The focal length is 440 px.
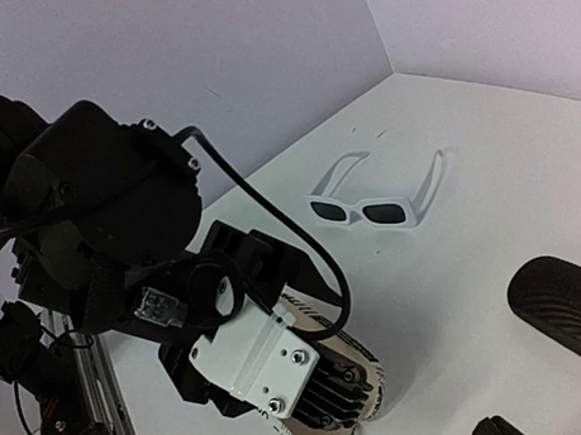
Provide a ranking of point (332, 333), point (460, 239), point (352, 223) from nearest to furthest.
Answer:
point (332, 333), point (460, 239), point (352, 223)

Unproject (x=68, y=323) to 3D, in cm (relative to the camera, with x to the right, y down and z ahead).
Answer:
(-34.6, 16.3, 60.5)

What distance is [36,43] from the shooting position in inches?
20.30

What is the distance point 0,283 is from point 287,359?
23.72 inches

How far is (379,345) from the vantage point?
37.5 centimetres

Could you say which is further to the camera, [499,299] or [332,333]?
[499,299]

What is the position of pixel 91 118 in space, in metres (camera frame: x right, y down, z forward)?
(-0.075, -0.038, 0.150)

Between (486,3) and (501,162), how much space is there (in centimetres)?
27.1

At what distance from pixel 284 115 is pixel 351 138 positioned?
5.60 inches

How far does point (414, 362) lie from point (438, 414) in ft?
0.179

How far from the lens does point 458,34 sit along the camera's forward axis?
0.650m

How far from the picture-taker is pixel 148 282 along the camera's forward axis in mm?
205

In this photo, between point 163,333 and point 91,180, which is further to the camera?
point 163,333

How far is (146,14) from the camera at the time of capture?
586 mm

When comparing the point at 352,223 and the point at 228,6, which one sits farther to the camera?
the point at 228,6

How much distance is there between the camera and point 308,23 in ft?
2.398

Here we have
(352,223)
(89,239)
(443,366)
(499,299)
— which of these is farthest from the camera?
(352,223)

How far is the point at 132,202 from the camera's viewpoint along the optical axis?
0.149m

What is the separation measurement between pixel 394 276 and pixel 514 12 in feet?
1.423

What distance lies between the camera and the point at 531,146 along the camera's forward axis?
48.6 cm

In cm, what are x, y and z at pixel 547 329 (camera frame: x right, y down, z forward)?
(20.0, 8.6, 29.1)

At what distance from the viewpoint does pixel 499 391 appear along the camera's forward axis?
28.9 cm

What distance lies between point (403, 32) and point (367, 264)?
1.678 ft
